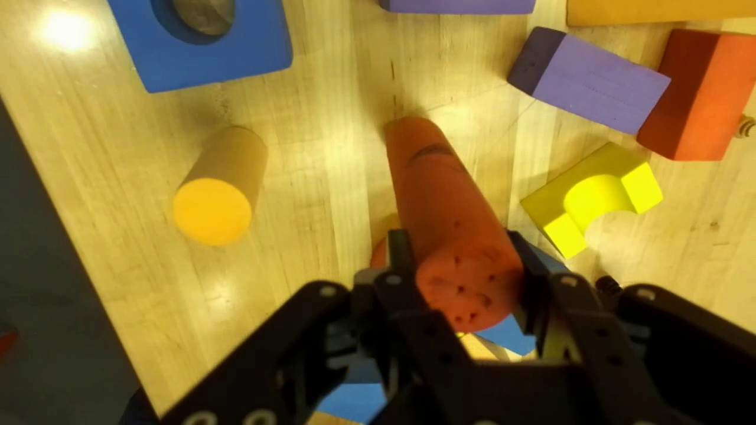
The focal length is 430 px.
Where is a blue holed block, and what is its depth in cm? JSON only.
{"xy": [248, 41], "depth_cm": 21.2}
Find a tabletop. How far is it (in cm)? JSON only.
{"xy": [319, 177], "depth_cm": 29.2}
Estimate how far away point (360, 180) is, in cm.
29.7
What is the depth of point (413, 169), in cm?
19.1
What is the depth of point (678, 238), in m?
0.360
